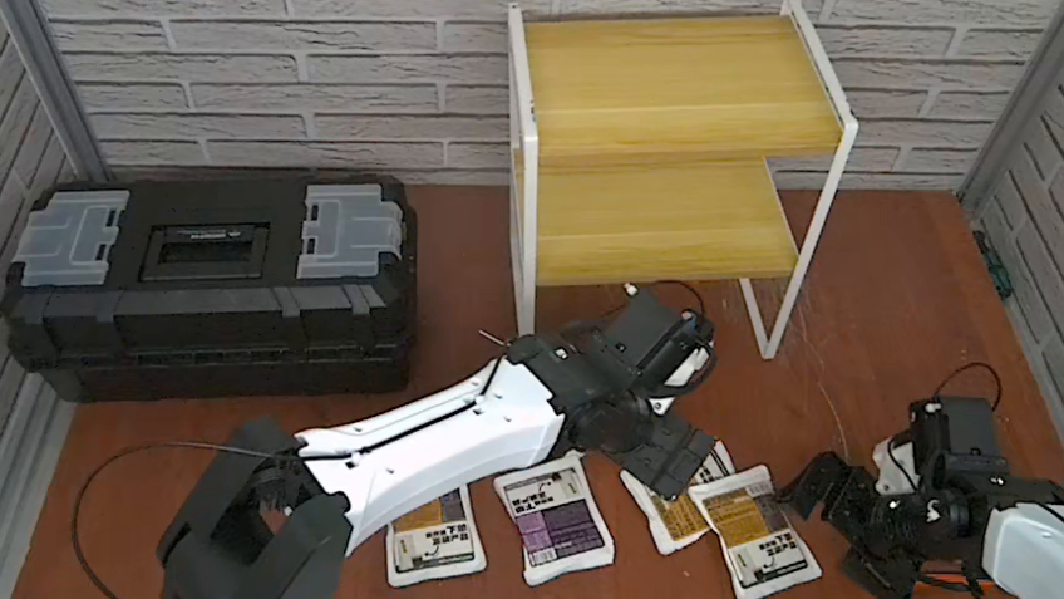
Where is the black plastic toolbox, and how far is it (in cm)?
(117, 286), 90.4 cm
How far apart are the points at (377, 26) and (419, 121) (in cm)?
14.6
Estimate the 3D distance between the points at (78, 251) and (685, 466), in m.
0.637
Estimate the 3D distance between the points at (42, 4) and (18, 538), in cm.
59.2
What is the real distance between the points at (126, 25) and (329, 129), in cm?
26.9
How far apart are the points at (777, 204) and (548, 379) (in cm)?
49.7
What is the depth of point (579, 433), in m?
0.627
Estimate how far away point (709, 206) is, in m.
1.003
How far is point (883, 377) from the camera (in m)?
1.059
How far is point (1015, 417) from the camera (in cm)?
102.4
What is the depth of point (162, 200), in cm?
97.5
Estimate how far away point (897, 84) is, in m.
1.134
